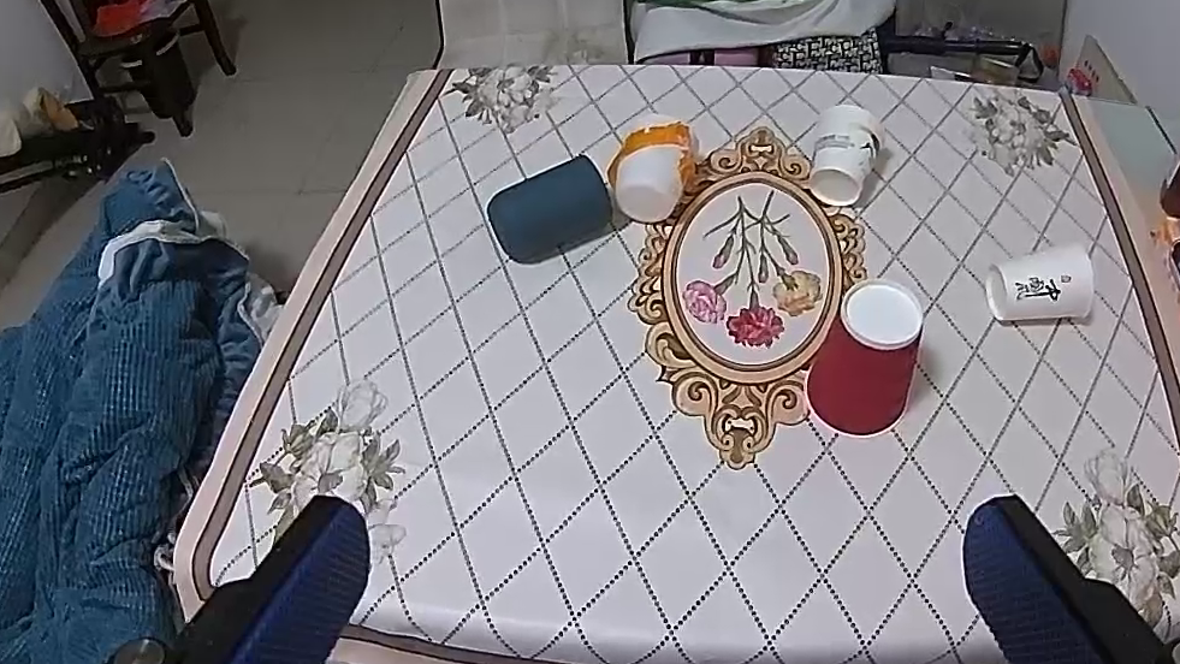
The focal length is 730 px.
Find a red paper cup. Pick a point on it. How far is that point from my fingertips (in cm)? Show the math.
Where the fingertips would meet: at (660, 476), depth ≈ 13.1 cm
Red paper cup: at (863, 360), depth ≈ 48.4 cm
Forward = object depth − fingertip depth = 48.4 − 13.1 = 35.3 cm
Right of the fingertips ≈ 13.7 cm
Down from the fingertips ≈ 1.6 cm
Total distance = √(forward² + right² + down²) = √(35.3² + 13.7² + 1.6²) = 37.9 cm
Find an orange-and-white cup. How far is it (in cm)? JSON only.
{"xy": [648, 169], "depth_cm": 65.9}
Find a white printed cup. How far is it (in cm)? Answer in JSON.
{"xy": [1042, 284], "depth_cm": 56.4}
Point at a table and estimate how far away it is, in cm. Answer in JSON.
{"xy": [538, 550], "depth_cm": 48.6}
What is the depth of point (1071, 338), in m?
0.585
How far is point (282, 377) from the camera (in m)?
0.584
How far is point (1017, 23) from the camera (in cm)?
135.2
